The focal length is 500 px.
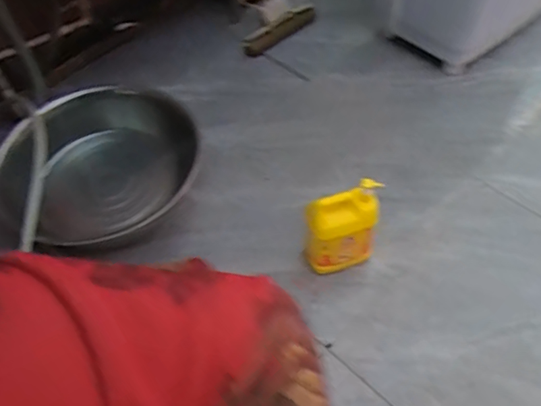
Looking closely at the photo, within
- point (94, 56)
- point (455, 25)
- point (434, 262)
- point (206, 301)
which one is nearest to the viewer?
point (206, 301)

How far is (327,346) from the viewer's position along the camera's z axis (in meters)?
1.367

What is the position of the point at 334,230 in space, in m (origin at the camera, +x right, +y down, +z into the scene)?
(0.171, 0.074, 1.331)

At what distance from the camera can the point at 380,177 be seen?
169.8 centimetres

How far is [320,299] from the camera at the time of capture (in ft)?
5.004

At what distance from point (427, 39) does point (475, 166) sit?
1.921ft

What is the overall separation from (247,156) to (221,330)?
145.4 centimetres

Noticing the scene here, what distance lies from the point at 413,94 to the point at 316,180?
0.465 metres

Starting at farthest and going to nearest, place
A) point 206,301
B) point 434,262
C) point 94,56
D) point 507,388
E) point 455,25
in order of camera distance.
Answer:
point 455,25
point 94,56
point 434,262
point 507,388
point 206,301

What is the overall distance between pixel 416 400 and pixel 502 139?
99.8 centimetres

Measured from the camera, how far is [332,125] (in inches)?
69.16

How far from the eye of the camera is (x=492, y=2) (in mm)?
1756

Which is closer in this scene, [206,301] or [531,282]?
[206,301]

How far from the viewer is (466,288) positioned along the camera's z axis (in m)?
1.444

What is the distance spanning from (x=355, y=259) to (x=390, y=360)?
301 millimetres

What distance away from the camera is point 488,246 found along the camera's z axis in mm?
1520

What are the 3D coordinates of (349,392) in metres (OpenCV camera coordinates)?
(0.205, 0.495, 1.303)

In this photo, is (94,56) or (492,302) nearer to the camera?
(492,302)

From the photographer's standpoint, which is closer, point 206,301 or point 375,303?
point 206,301

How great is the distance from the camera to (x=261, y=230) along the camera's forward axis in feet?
5.178

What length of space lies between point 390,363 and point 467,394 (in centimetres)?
20.7

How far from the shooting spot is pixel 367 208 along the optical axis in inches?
52.84

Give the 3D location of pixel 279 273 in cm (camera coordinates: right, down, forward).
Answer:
(2.8, 21.8, 154.9)
